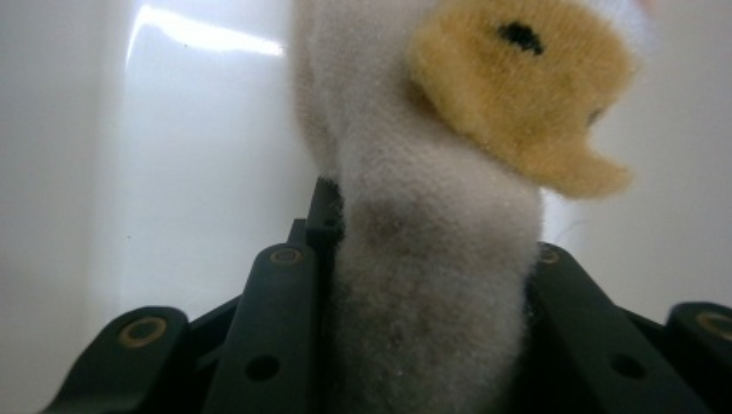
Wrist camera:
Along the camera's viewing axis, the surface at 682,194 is 0.187 m out.
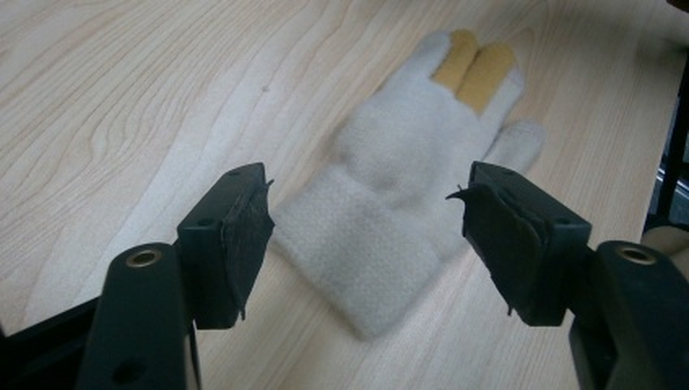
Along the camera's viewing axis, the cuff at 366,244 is 0.163 m out.
